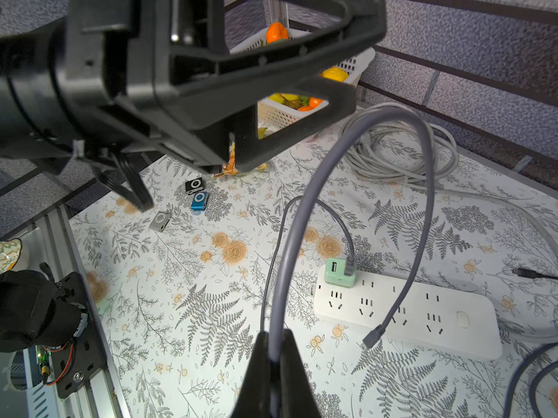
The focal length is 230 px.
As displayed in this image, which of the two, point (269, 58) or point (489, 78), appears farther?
point (489, 78)

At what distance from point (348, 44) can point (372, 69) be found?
0.578m

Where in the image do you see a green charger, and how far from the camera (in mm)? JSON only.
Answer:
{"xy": [339, 275], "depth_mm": 323}

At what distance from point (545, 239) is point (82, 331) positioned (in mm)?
763

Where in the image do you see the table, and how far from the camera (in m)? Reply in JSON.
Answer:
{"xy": [187, 325], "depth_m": 0.379}

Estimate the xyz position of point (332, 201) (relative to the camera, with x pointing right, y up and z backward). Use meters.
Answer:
(0.105, 0.013, -0.467)

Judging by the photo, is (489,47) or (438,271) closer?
(438,271)

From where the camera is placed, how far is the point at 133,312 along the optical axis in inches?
15.86

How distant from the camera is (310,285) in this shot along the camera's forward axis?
0.388 metres

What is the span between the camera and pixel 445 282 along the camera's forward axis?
36.4cm

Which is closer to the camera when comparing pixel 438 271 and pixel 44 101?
pixel 44 101

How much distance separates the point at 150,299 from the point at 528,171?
28.91 inches

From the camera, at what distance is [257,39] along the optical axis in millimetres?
656

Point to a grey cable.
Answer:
[387,112]

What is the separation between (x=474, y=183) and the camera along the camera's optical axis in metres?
0.445

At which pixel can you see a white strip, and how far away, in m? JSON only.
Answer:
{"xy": [470, 335], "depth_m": 0.301}

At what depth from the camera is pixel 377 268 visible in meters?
0.389

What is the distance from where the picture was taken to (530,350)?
30.9 centimetres

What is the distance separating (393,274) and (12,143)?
0.435 metres

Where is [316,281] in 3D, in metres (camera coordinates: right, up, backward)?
(0.062, -0.112, -0.391)

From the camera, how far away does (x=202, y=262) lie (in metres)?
0.435
